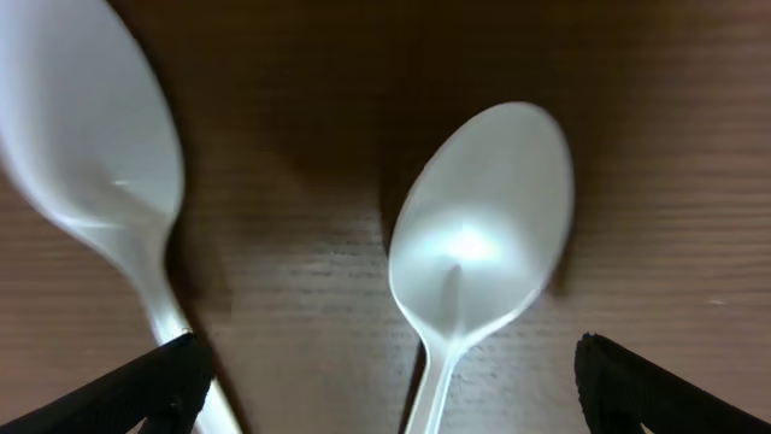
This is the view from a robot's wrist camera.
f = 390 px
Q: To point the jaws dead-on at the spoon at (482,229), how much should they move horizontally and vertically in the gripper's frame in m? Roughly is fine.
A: 0.02m to the right; 0.03m up
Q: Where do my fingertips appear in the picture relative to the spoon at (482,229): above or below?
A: below
